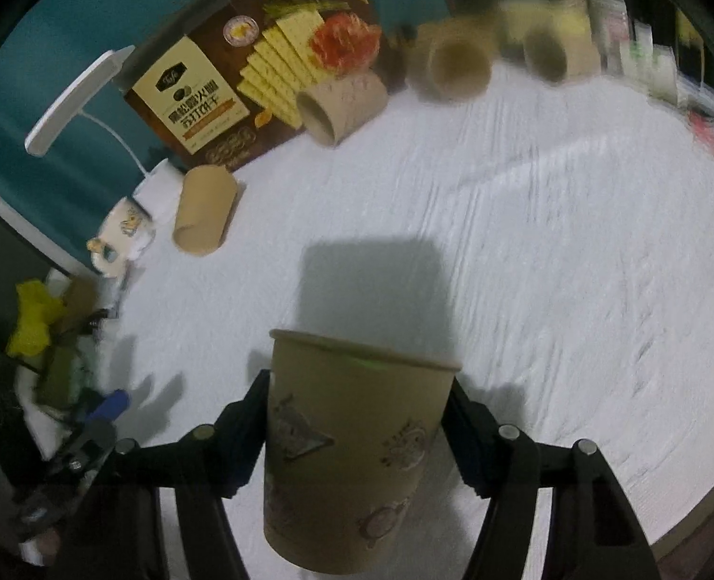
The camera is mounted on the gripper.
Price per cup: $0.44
How far back from the lens is the cup at (350, 454) in inches? -> 2.8
Of the surface at (561, 425) and the surface at (293, 426), which one is farther from the camera? -> surface at (561, 425)
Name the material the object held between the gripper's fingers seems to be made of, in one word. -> Paper
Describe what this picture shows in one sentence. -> A black gripper holds a brown paper cup over a white surface, with more brown cups lying on their sides and a cracker box in the background.
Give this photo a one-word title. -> Grasp
How far is the surface at (447, 464) from where the picture was taken in inches? -> 4.4
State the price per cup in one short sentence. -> The price per cup is $0.44.
Say which is more distant from the camera: the surface at (273, 141) or the surface at (550, 179). -> surface at (273, 141)
